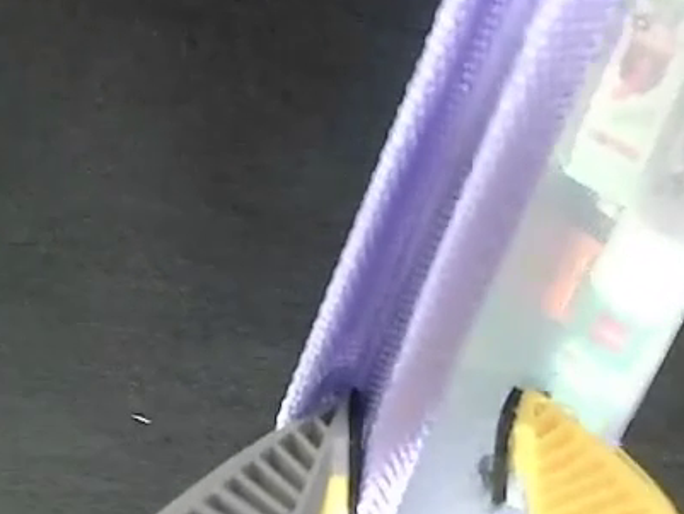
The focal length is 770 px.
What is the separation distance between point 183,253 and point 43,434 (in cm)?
9.1

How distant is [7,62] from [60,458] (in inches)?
5.31

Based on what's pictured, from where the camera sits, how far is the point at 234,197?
0.22m

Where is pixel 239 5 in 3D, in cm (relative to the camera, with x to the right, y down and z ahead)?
(-2.6, -6.4, 20.0)

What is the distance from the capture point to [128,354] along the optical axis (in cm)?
25.3

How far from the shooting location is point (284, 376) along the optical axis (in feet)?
0.81

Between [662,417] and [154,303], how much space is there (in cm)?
15.7

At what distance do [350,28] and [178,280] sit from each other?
3.65 inches

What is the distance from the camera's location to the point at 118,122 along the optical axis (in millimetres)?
220

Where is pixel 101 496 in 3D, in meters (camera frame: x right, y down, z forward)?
(-0.084, 0.083, 0.281)

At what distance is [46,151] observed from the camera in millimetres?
228

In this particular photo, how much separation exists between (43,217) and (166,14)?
0.243 ft

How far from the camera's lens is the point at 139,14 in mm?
207

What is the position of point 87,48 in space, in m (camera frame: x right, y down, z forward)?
(-0.068, -0.056, 0.213)

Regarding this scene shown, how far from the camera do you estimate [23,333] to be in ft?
0.84

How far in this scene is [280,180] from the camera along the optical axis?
0.22m

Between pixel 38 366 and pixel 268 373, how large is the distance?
0.08 metres

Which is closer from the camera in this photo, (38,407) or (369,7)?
(369,7)

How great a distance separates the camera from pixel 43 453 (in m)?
0.28
